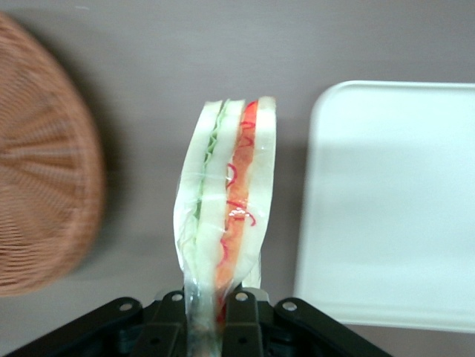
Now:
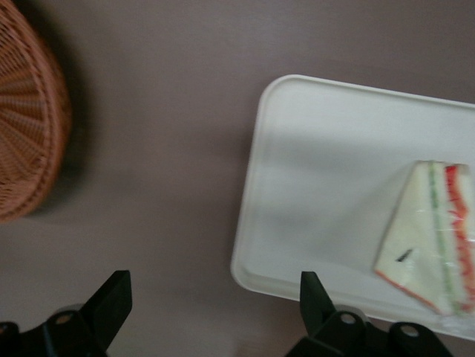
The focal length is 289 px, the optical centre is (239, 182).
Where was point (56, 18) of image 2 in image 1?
[77, 56]
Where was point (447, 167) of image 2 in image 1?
out of view
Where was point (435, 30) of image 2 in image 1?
out of view
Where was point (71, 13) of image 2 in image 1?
[92, 48]
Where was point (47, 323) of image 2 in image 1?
on the gripper
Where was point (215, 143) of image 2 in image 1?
hidden
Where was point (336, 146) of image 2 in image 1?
[403, 151]
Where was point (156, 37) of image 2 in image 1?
[188, 60]
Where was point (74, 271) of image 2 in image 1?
hidden
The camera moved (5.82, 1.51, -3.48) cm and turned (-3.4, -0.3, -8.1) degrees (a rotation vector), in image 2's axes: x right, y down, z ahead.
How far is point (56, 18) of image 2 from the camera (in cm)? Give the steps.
Same point in image 1: (77, 56)
Lens distortion: small
Without the rotation = (77, 56) rotated by (3.4, 0.3, 8.1) degrees = (95, 13)
Shift in x = 95 - 56 = 39 px
Pixels from centre = 95 - 239 = -144 px
Depth = (focal length * move right - pixels from centre * move ahead) / shift = (289 * 5.82 - (-144) * (-3.48)) / 39 = (1681.98 - 501.12) / 39 = 1180.86 / 39 = 30.3 cm
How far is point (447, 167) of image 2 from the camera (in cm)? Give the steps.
Same point in image 1: out of view, so can't triangulate
Depth by eye ≈ 29.4 cm
